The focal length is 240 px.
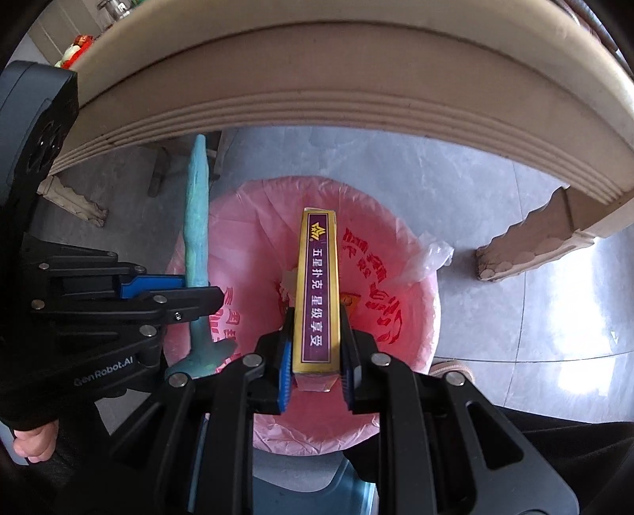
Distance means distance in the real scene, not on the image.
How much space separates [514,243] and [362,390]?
1.243 feet

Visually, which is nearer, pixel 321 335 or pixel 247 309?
pixel 321 335

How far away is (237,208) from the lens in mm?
230

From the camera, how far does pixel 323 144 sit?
1.820 ft

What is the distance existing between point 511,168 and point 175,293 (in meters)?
0.750

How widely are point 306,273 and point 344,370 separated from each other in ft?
0.158

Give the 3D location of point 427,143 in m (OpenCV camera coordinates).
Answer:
(0.275, -0.280, 0.522)

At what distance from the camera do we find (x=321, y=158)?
0.543 metres

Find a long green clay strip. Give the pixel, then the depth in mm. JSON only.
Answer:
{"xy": [197, 222], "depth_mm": 120}

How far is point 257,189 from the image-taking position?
224mm

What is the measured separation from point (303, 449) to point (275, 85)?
0.262 metres

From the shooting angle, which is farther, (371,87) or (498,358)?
(498,358)

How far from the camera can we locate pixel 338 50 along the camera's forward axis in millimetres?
79

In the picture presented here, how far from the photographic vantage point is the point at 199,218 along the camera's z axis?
12.0 centimetres

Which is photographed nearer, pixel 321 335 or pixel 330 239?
pixel 321 335

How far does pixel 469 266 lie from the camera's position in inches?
17.13

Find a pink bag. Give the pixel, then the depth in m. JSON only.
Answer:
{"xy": [412, 317], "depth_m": 0.202}

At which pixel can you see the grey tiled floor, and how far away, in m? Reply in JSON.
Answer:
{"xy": [515, 317], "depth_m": 0.389}

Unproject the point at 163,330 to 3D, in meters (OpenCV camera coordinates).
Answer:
(-0.066, 0.032, 0.085)

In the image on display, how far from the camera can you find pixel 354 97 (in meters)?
0.115
